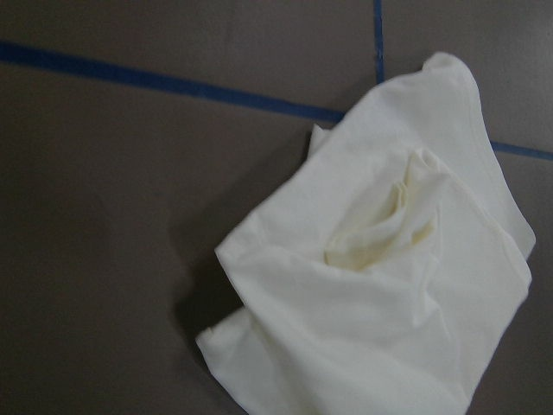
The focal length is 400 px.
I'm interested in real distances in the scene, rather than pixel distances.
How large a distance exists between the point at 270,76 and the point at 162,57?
77 millimetres

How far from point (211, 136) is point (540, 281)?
0.415 metres

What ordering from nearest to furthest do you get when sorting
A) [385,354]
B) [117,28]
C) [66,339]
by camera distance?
[66,339] → [117,28] → [385,354]

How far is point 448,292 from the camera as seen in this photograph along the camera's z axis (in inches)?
13.18

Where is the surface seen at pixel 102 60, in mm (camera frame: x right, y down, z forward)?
(-99, -85, 228)

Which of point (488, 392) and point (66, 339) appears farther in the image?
point (488, 392)

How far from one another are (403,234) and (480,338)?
5.78 inches

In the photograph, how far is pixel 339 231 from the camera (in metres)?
0.276

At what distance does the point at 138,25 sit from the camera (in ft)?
0.789

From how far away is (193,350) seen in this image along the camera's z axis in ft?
0.782

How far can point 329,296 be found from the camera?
24.4 centimetres

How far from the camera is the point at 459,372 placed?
1.074 feet

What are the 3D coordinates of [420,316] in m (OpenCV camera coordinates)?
(0.100, 0.074, 0.281)

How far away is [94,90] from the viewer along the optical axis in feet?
0.737

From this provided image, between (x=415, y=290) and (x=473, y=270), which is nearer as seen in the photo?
(x=415, y=290)

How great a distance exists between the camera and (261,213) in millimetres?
246

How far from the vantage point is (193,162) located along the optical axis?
250 millimetres

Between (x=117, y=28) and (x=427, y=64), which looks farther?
(x=427, y=64)

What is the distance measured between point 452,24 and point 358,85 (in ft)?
0.570

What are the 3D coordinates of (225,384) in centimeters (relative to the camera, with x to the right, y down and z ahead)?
(-3.0, 10.1, 23.3)

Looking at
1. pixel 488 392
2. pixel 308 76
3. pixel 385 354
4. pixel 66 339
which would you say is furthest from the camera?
pixel 488 392

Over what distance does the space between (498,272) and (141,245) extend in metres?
0.327

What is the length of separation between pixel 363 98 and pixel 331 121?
0.033 metres
